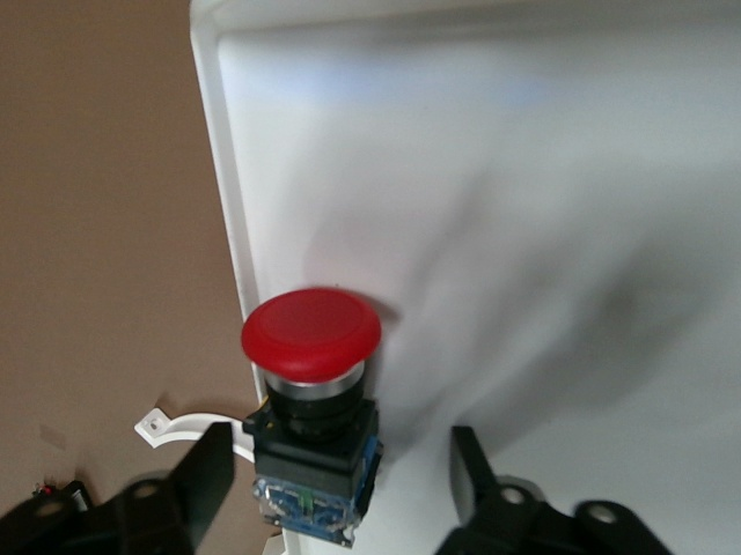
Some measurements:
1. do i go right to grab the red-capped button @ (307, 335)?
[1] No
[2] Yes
1
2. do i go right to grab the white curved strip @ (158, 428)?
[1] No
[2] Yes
1
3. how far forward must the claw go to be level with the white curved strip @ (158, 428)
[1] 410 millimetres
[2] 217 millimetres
2
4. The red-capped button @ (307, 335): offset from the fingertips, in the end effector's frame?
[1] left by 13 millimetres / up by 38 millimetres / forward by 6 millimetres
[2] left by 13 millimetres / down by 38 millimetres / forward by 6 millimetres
1
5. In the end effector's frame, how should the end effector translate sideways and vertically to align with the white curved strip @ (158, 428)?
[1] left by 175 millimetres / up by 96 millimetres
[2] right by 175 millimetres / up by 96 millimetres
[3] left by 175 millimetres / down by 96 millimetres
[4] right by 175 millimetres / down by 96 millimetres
3
